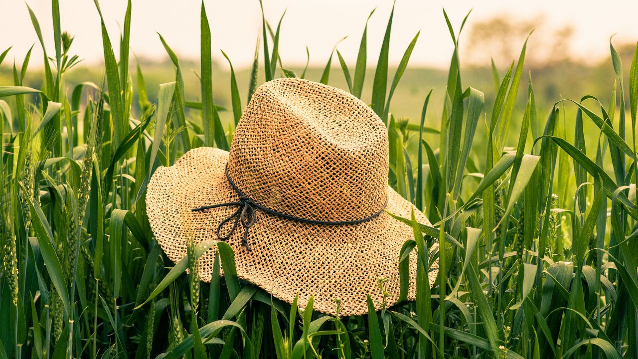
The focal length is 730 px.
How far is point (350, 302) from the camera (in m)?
0.802
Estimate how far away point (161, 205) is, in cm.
84.9
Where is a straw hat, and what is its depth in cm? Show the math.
Location: (294, 201)
Endpoints: (159, 168), (434, 272)
Size in pixels = sqrt((434 - 159)^2 + (272 - 168)^2) = 294 px
Real size: about 33.6 cm
Depth = focal length * real size / size in pixels = 730 * 33.6 / 294 = 83.4 cm
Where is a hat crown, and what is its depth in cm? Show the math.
Location: (311, 152)
Endpoints: (239, 122), (386, 183)
Size in pixels = sqrt((386 - 239)^2 + (183 - 122)^2) = 159 px
Real size: about 18.2 cm
Depth = focal length * real size / size in pixels = 730 * 18.2 / 159 = 83.6 cm
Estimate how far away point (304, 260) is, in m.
0.817
